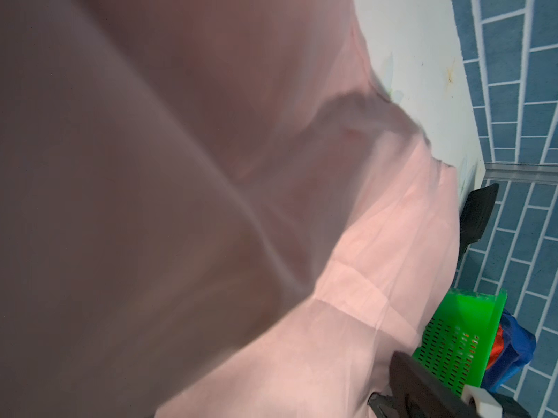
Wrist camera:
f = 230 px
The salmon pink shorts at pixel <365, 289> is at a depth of 0.166 m.
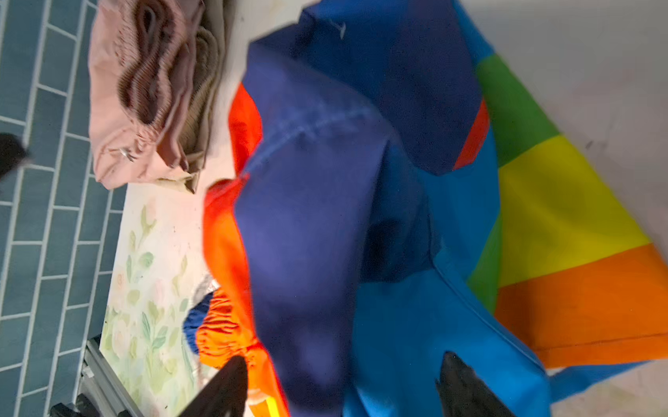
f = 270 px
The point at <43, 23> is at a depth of 0.439 m.
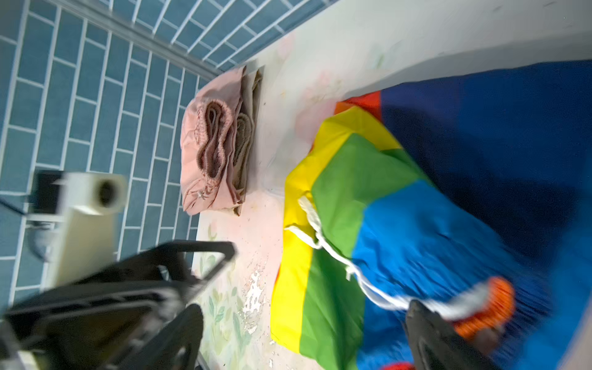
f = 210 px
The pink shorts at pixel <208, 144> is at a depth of 0.412 m.
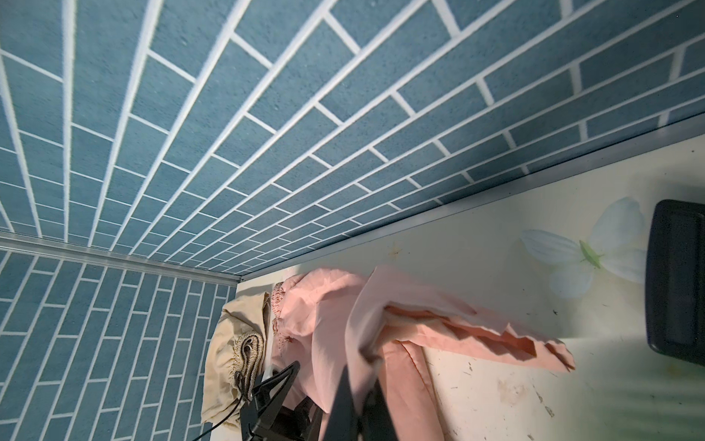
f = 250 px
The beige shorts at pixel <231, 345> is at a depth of 0.655 m.
